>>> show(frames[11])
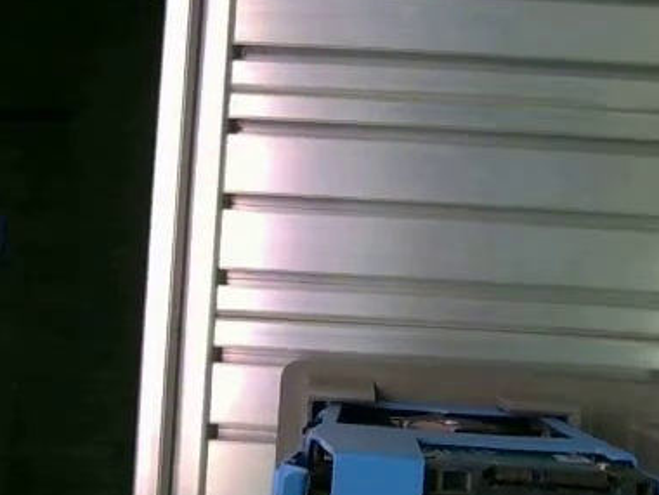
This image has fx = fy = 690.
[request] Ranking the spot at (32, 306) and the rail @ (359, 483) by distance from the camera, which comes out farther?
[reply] the spot at (32, 306)
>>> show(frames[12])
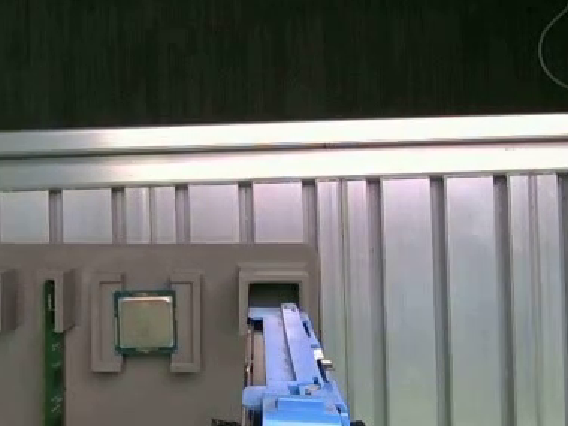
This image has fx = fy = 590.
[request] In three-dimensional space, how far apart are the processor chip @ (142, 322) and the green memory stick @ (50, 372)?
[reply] 2.4 inches
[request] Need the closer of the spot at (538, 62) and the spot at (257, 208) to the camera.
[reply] the spot at (257, 208)
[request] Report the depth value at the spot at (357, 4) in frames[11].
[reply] 14.5 inches
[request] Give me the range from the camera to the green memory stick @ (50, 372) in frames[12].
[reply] 13.3 inches
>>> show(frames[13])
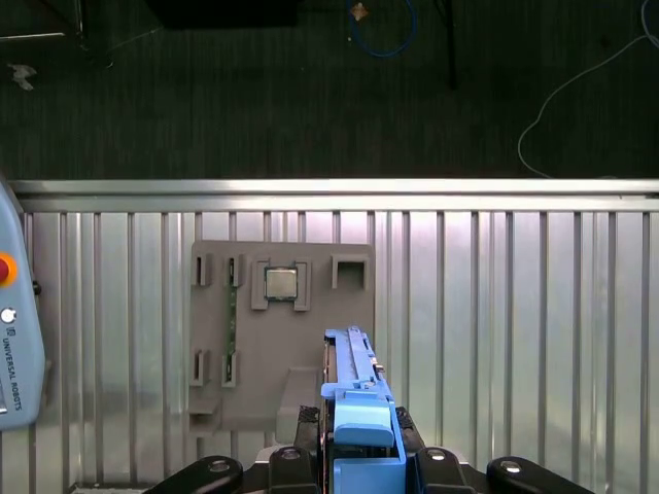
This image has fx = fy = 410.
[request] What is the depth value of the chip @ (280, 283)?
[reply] 17.7 inches
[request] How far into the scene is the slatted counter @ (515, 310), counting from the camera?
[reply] 18.5 inches
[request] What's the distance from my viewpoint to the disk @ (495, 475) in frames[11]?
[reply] 7.7 inches
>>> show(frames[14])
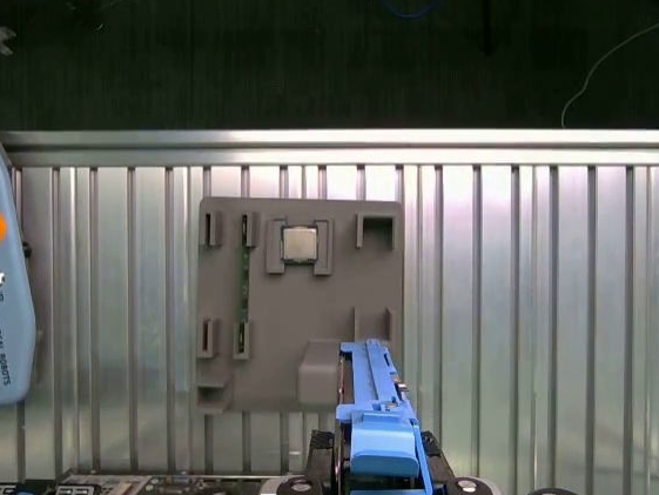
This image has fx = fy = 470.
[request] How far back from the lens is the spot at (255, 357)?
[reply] 18.6 inches
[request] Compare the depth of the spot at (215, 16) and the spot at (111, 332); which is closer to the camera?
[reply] the spot at (111, 332)
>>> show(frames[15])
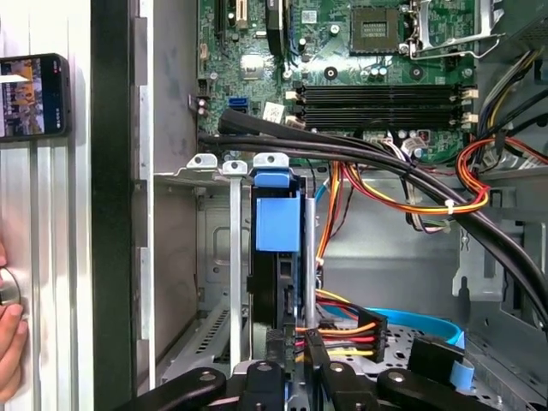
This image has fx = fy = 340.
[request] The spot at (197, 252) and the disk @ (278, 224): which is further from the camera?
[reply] the spot at (197, 252)
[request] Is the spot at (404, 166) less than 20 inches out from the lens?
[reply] yes
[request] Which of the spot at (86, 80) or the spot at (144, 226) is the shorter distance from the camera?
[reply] the spot at (144, 226)
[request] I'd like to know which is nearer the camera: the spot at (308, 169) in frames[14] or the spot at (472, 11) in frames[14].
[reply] the spot at (308, 169) in frames[14]
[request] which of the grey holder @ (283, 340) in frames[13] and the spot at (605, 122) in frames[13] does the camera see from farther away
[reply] the spot at (605, 122) in frames[13]
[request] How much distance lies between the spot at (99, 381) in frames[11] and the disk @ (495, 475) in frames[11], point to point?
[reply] 42.1 inches
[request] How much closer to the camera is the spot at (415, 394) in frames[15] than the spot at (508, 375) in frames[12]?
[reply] 11.2 inches
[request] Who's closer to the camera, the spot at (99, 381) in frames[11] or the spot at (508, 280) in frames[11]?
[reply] the spot at (508, 280) in frames[11]
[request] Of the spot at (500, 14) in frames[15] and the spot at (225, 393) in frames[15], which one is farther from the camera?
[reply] the spot at (500, 14) in frames[15]
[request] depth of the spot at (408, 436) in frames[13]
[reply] 5.0 inches
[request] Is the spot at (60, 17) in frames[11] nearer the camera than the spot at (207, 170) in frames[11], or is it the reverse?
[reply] the spot at (207, 170) in frames[11]
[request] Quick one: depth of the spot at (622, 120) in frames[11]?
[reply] 13.9 inches
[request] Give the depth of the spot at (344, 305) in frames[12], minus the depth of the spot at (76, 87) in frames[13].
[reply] -35.9 inches
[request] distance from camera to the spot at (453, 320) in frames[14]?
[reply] 18.7 inches
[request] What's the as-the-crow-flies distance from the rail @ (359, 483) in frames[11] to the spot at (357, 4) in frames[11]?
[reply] 10.3 inches
